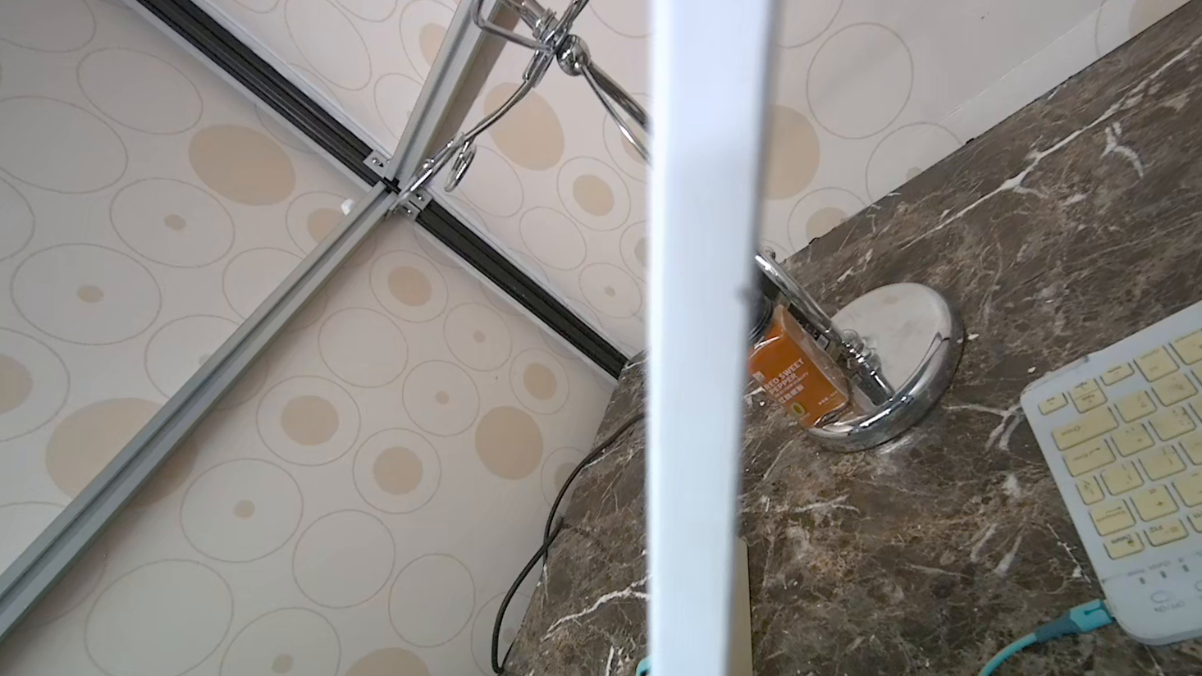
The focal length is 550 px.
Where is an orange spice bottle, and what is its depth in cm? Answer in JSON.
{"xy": [796, 372], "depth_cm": 40.0}
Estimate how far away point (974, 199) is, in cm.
47.7
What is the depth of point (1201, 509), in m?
0.24
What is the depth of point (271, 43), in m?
0.69
